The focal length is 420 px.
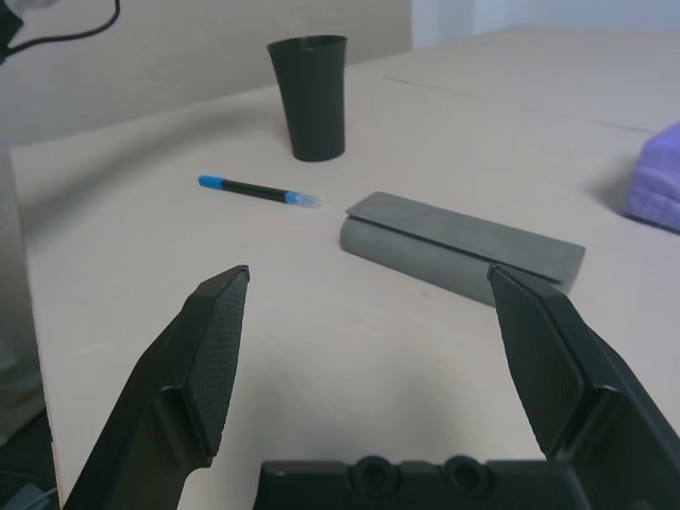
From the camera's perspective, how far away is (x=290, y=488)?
6.0 cm

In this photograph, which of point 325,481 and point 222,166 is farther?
point 222,166

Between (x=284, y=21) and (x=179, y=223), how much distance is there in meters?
0.814

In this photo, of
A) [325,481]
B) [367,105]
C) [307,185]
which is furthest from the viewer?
[367,105]

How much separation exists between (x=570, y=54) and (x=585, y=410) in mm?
905

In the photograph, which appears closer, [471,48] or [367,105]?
[367,105]

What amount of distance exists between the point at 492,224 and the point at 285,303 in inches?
6.06

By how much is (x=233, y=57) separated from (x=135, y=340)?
85.9 centimetres

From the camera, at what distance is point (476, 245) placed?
0.280 meters

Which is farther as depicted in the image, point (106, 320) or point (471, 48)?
point (471, 48)

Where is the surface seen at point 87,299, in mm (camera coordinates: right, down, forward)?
(-184, 33, 311)

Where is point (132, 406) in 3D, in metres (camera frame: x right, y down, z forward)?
(-0.036, 0.027, 0.075)

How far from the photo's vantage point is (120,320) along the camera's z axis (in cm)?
29.0

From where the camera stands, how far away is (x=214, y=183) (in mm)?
440

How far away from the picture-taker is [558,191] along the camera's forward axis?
0.382 metres

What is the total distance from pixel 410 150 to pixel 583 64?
1.529 feet

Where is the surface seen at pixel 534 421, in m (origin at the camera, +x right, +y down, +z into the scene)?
(0.046, 0.038, 0.097)

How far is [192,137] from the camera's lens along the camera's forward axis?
58.1 cm

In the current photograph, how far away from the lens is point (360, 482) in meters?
0.061

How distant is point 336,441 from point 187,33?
3.028ft

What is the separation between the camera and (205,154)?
526 mm

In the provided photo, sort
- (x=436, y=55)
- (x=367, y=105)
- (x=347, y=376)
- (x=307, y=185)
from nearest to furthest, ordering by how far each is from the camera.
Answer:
(x=347, y=376) < (x=307, y=185) < (x=367, y=105) < (x=436, y=55)

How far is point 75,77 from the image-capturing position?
78.6cm
